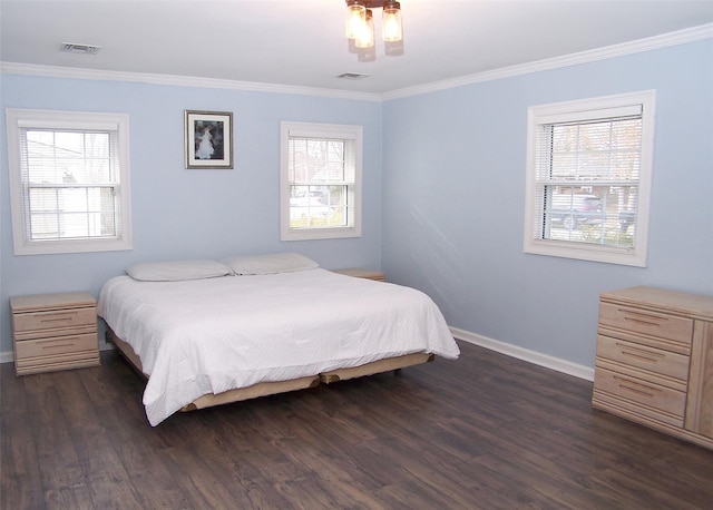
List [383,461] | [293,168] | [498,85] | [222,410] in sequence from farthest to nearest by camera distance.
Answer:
1. [293,168]
2. [498,85]
3. [222,410]
4. [383,461]

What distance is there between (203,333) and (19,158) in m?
2.46

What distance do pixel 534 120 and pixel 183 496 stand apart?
3621 mm

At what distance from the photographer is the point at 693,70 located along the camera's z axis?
3705 millimetres

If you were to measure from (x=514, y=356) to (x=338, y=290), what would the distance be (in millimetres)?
1609

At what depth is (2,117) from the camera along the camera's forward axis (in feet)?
15.2

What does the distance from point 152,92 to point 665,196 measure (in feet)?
13.4

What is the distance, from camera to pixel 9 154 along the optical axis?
467 centimetres

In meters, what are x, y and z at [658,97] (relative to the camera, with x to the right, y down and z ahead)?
(1.94, -1.01, 3.88)

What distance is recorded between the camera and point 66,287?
4.98 m

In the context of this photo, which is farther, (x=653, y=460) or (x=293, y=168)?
(x=293, y=168)

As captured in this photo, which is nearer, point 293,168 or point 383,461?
point 383,461

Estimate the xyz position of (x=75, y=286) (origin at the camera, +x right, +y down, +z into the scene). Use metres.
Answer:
(-2.33, 0.26, 5.02)

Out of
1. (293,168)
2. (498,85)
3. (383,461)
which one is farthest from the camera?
(293,168)

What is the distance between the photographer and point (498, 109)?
501 cm

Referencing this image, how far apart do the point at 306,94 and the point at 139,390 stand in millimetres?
3216

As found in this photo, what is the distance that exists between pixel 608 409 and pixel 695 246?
1.14 metres

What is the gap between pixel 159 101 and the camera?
5227 millimetres

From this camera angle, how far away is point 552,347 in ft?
15.3

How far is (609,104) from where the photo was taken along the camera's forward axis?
4.15 metres

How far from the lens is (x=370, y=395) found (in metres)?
4.08

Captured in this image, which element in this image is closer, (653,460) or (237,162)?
(653,460)

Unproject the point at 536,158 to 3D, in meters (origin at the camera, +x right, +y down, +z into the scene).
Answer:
(1.40, -0.75, 4.72)
